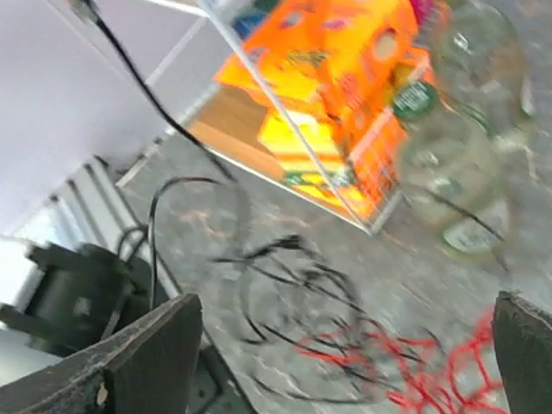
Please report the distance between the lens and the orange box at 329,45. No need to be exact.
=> Roughly 39 centimetres.
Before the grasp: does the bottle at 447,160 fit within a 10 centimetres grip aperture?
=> Yes.
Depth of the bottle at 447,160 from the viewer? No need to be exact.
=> Roughly 33 centimetres.
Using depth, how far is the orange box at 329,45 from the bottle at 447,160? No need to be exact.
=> Roughly 13 centimetres.
